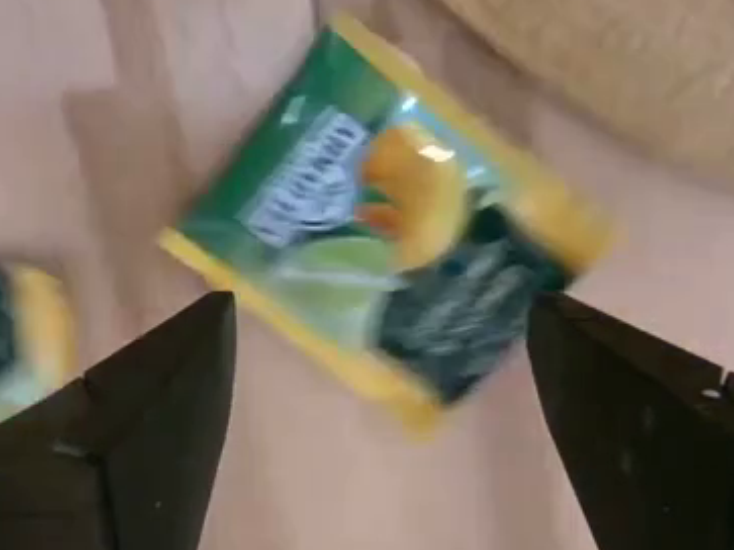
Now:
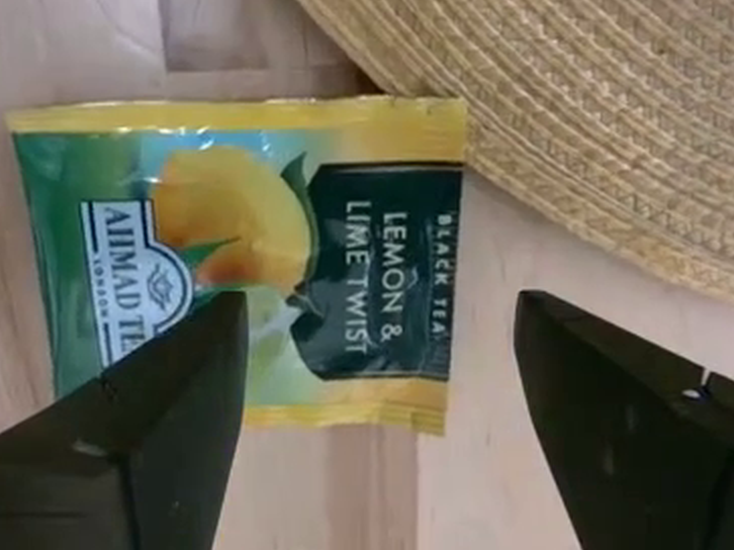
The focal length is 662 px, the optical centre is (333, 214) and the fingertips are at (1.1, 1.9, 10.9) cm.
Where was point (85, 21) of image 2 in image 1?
[255, 17]
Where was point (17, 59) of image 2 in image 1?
[205, 56]
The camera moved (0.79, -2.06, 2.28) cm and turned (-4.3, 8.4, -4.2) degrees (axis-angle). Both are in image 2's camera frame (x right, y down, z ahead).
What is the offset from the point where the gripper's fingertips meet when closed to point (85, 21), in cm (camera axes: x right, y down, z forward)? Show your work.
In image 1: (255, 17)
Lens distortion: small
Without the rotation = (255, 17) rotated by (4.3, -8.4, 4.2) degrees = (168, -54)
Disparity in x = 168 - 85 = 83 px
Pixels from centre = 168 - 333 = -165 px
Depth = (focal length * move right - pixels from centre * move ahead) / disparity = (662 * 0.79 - (-165) * 2.28) / 83 = (522.98 - (-376.2)) / 83 = 899.18 / 83 = 10.8 cm
Right of the camera = (x - centre x) * depth / focal length = (85 - 333) * 10.8 / 662 = -4.0 cm
Down from the camera = (y - centre y) * depth / focal length = (21 - 214) * 10.8 / 662 = -3.1 cm
Offset = (right, down, depth) - fingertips = (-4.0, -3.1, 10.8) - (1.1, 1.9, 10.9) = (-5.1, -5.0, -0.1) cm
Is that point where the fingertips would close? no
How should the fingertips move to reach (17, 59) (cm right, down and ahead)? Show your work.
In image 1: (205, 56)
Lens distortion: small
Without the rotation = (205, 56) rotated by (4.3, -8.4, 4.2) degrees = (111, -18)
Disparity in x = 111 - 17 = 94 px
Pixels from centre = 111 - 333 = -222 px
Depth = (focal length * move right - pixels from centre * move ahead) / disparity = (662 * 0.79 - (-222) * 2.28) / 94 = (522.98 - (-506.16)) / 94 = 1029.14 / 94 = 10.9 cm
Right of the camera = (x - centre x) * depth / focal length = (17 - 333) * 10.9 / 662 = -5.2 cm
Down from the camera = (y - centre y) * depth / focal length = (59 - 214) * 10.9 / 662 = -2.6 cm
Offset = (right, down, depth) - fingertips = (-5.2, -2.6, 10.9) - (1.1, 1.9, 10.9) = (-6.3, -4.5, 0.0) cm
Is that point where the fingertips would close? no
